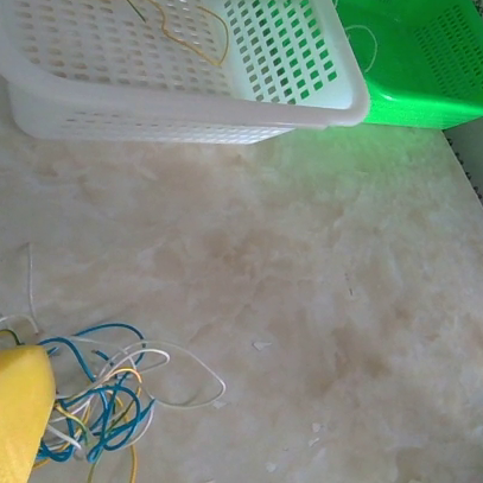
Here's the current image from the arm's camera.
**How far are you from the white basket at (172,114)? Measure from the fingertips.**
17.4 cm

